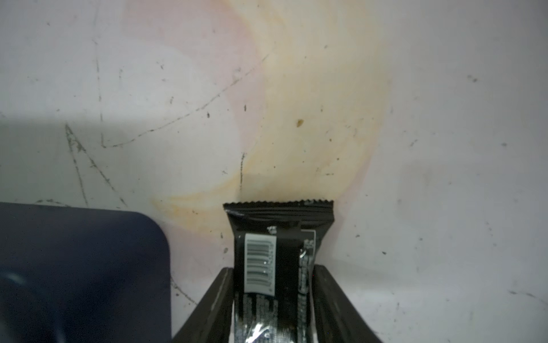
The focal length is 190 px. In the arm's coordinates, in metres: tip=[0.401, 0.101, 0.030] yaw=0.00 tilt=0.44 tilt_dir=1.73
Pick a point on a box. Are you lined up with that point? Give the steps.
Box: pixel (74, 267)
Where the gripper would land: (272, 278)
Offset right in the image ≈ -0.067 m
Offset up in the image ≈ 0.018 m
Image right, in the arm's axes = (cos(yaw), sin(yaw)) = (cos(0.00), sin(0.00)) = (1.000, 0.000)
Image up, in the arm's axes = (-sin(yaw), cos(yaw)) = (0.000, 1.000)
Move = offset right × image right + offset up × image up = -0.067 × (1.000, 0.000) + 0.018 × (0.000, 1.000) = (-0.067, 0.018) m
Target = tip + move = (0.401, 0.101) + (-0.067, 0.018) = (0.334, 0.119) m
Length of the move = √((-0.067)² + 0.018²) = 0.069 m
Lined up (within 0.02 m)? 0.069 ≥ 0.02, so no
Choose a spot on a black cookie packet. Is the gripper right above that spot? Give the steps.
Black cookie packet: pixel (278, 231)
Where the gripper would land: (272, 278)
Offset right in the image ≈ 0.003 m
Offset up in the image ≈ 0.024 m
Image right, in the arm's axes = (cos(yaw), sin(yaw)) = (cos(0.00), sin(0.00)) = (1.000, 0.000)
Image up, in the arm's axes = (-sin(yaw), cos(yaw)) = (0.000, 1.000)
Move = offset right × image right + offset up × image up = 0.003 × (1.000, 0.000) + 0.024 × (0.000, 1.000) = (0.003, 0.024) m
Target = tip + move = (0.401, 0.101) + (0.003, 0.024) = (0.404, 0.125) m
Length of the move = √(0.003² + 0.024²) = 0.024 m
Lined up (within 0.02 m)? 0.024 ≥ 0.02, so no
